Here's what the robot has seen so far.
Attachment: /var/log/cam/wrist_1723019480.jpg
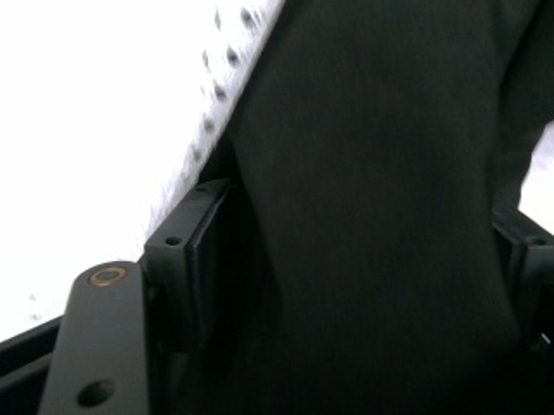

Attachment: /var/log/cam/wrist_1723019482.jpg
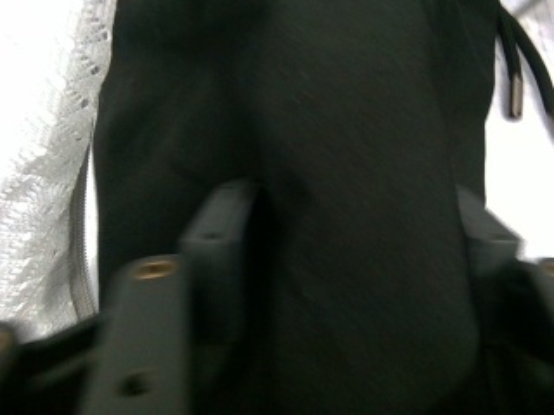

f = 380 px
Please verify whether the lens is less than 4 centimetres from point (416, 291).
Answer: No.
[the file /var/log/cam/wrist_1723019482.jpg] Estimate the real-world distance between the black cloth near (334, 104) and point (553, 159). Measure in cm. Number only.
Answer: 12.7
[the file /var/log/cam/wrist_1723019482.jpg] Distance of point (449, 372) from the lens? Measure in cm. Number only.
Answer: 6.9
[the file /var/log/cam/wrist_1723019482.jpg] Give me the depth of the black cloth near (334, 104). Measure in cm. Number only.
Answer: 7.7
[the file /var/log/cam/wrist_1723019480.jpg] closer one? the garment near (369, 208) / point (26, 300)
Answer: garment near (369, 208)
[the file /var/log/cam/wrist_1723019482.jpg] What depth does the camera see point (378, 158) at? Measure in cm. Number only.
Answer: 7.5
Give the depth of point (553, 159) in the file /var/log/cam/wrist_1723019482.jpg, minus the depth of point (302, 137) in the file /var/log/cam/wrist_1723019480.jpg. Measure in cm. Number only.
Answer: 7.2
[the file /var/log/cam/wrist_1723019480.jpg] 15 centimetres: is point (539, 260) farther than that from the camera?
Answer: No.
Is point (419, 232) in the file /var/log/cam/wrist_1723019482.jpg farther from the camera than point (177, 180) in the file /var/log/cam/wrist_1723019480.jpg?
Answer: No.
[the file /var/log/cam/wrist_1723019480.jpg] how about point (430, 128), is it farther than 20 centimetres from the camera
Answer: No.
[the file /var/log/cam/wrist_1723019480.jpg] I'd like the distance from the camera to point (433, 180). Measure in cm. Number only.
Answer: 6.9
